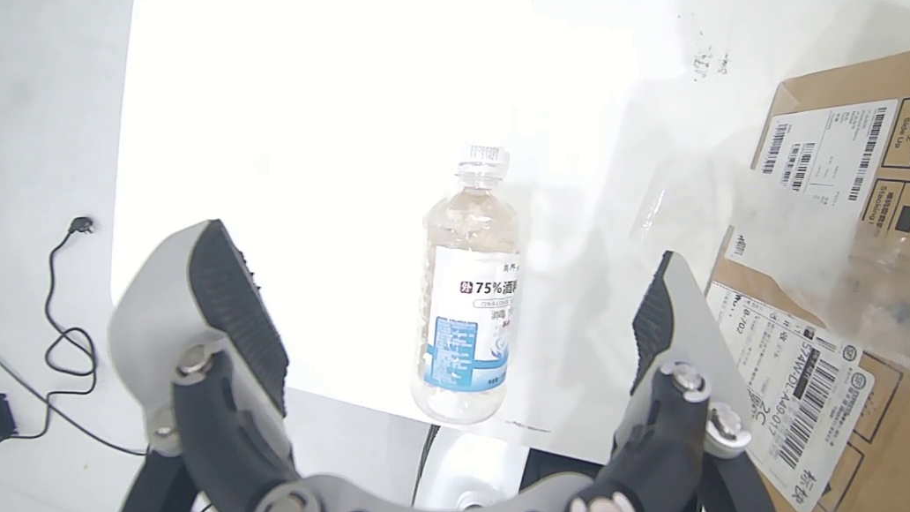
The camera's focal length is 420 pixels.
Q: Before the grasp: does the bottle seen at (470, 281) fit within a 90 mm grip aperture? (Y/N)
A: Y
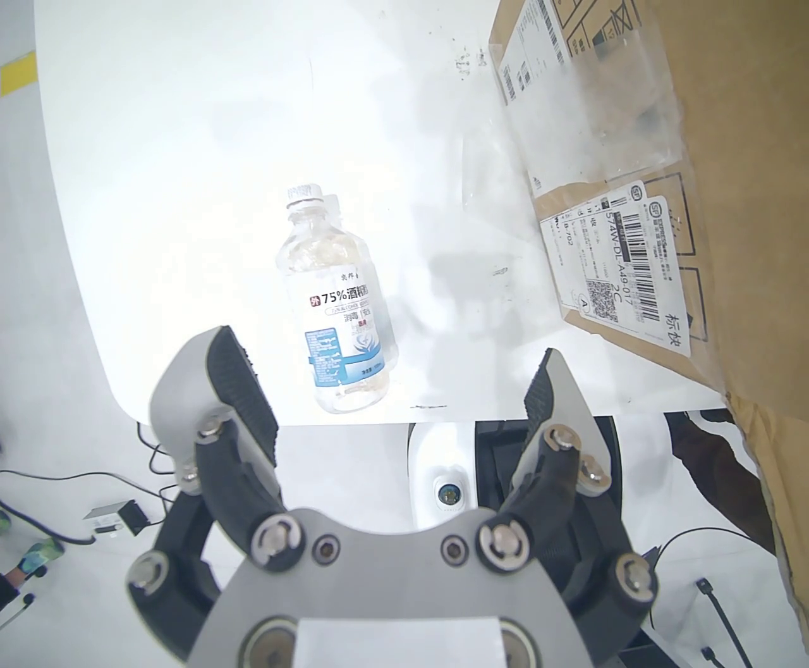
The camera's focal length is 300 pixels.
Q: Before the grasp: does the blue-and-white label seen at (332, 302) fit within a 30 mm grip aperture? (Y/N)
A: N
